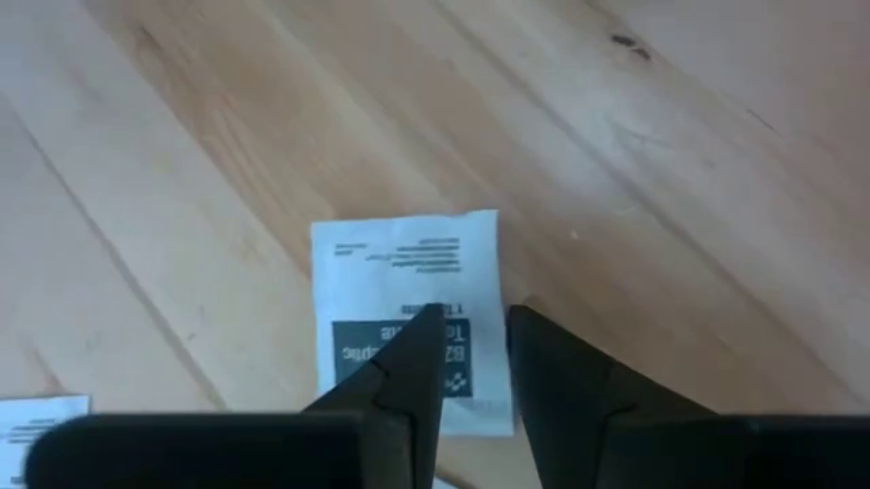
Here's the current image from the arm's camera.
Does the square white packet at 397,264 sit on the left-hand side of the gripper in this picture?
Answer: Yes
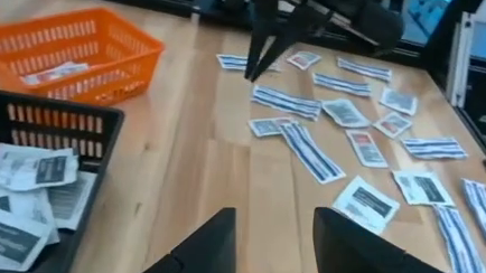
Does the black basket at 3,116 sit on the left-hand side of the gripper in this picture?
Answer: Yes
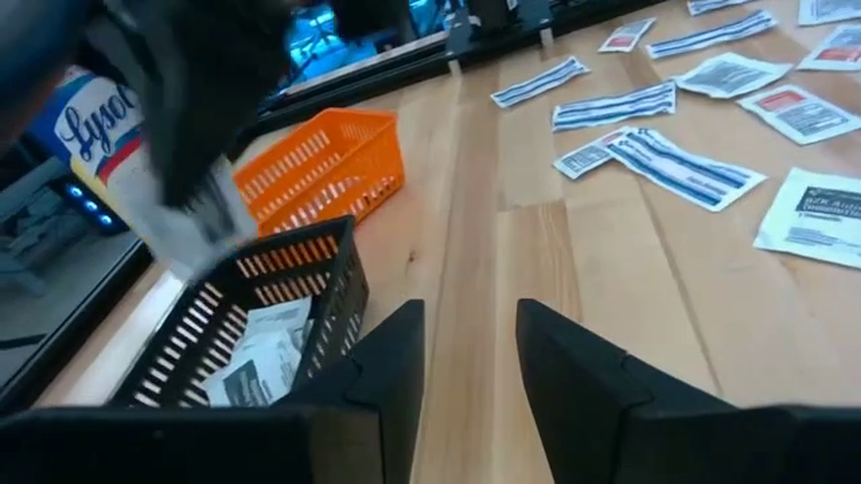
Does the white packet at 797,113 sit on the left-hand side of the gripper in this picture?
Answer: No
